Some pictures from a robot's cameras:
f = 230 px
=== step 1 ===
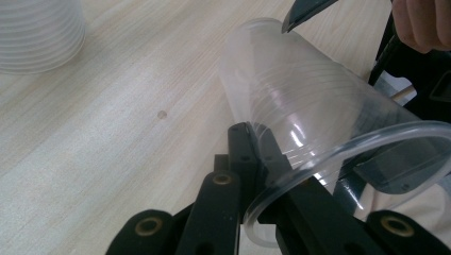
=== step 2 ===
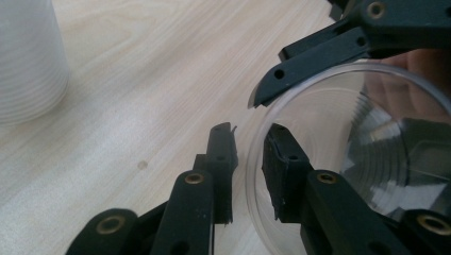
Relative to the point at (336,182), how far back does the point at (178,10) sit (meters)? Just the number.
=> 0.159
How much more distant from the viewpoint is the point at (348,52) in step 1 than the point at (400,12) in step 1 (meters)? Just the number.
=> 0.125
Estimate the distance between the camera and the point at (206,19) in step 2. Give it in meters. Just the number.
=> 0.239
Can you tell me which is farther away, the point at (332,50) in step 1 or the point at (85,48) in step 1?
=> point at (332,50) in step 1
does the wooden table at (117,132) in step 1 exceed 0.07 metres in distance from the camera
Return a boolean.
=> True
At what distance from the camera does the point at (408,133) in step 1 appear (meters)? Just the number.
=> 0.068
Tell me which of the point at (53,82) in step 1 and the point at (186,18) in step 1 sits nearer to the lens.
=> point at (53,82) in step 1
